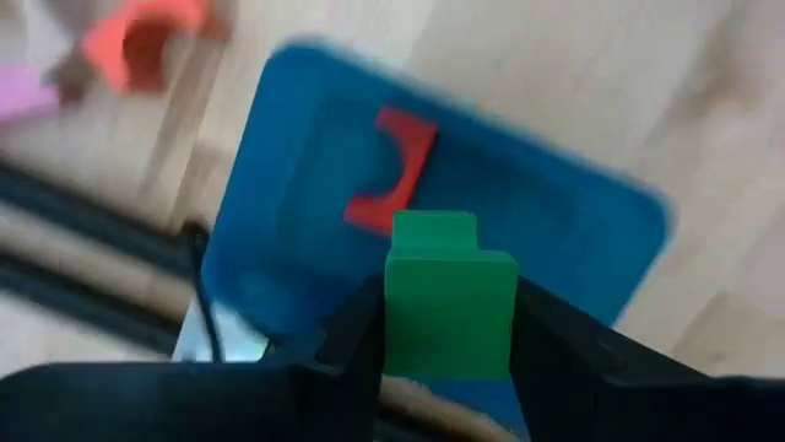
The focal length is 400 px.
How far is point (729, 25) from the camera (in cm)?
21.2
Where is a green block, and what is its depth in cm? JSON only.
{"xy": [448, 298], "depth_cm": 8.9}
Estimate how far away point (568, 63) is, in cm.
21.7
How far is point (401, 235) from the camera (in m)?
0.104
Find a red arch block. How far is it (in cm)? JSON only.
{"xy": [410, 167], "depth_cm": 18.8}
